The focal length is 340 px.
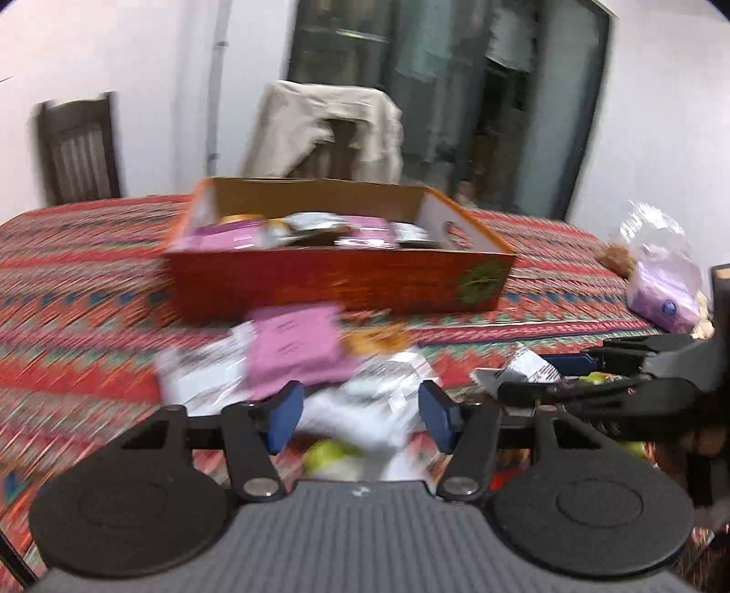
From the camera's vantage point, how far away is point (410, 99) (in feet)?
6.860

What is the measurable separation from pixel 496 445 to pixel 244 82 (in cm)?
185.8

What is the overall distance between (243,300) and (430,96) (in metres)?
2.446

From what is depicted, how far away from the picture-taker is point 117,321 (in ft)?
0.808

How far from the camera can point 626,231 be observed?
528mm

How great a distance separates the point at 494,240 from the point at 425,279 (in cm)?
11.0

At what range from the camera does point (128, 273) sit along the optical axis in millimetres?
306

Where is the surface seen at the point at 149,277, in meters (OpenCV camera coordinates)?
(-0.223, -0.028, 0.308)

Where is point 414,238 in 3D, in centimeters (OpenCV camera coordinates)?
(6.8, -8.6, 44.1)

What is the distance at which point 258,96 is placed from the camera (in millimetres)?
1452

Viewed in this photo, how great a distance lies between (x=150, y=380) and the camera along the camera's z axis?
8.11 inches

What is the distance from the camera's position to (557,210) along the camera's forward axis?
7.729 feet

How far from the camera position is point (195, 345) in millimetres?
244

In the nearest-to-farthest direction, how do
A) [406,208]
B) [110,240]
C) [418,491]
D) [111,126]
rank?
[418,491] → [110,240] → [406,208] → [111,126]

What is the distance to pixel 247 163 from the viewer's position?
1106mm

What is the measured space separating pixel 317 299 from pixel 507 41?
309.6 centimetres

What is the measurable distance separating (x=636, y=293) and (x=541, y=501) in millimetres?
530

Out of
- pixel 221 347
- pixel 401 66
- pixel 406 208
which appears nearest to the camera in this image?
pixel 221 347

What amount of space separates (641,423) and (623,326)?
0.351 metres

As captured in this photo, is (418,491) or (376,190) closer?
(418,491)

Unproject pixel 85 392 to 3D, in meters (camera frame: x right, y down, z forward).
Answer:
(-0.200, 0.064, 0.179)

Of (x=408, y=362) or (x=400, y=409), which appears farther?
(x=408, y=362)

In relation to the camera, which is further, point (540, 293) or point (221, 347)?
point (540, 293)
